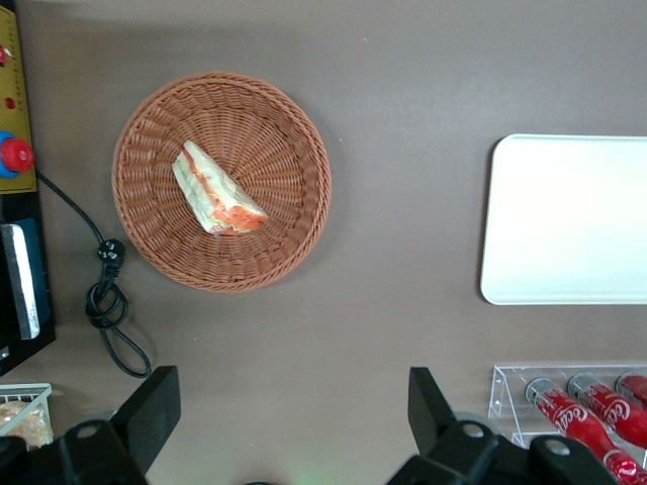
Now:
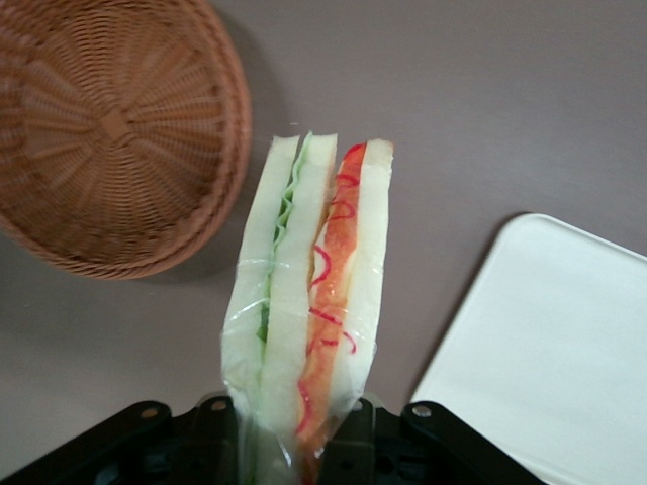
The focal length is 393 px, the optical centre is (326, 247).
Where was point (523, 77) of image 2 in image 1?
[469, 58]
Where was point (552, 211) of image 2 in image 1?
[517, 130]
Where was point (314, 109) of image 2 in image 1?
[351, 125]
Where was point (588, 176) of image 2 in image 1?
[530, 101]
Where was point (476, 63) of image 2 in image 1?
[438, 60]
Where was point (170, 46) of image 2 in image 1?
[248, 120]
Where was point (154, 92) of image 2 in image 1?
[247, 153]
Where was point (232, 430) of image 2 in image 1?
on the gripper
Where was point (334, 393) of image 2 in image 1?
moved
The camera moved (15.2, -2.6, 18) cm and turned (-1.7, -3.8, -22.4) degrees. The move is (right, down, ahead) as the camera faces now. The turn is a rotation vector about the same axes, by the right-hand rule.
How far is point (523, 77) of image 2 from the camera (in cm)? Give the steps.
Same point in image 1: (469, 58)
Lens distortion: small
Without the rotation = (469, 58) rotated by (1.7, 3.8, 22.4) degrees = (568, 115)
Parallax in x = 568 - 523 = 45 px
Pixels from centre = 568 - 326 = 242 px
Depth = (focal length * move right - pixels from centre * move ahead) / parallax = (393 * 15.2 - 242 * 18) / 45 = (5973.6 - 4356) / 45 = 1617.6 / 45 = 35.9 cm
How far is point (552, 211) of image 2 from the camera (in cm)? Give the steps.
Same point in image 1: (517, 130)
Lens distortion: small
Without the rotation = (517, 130) rotated by (1.7, 3.8, 22.4) degrees = (586, 204)
Parallax in x = 586 - 552 = 34 px
Pixels from centre = 586 - 326 = 260 px
Depth = (focal length * move right - pixels from centre * move ahead) / parallax = (393 * 15.2 - 260 * 18) / 34 = (5973.6 - 4680) / 34 = 1293.6 / 34 = 38.0 cm
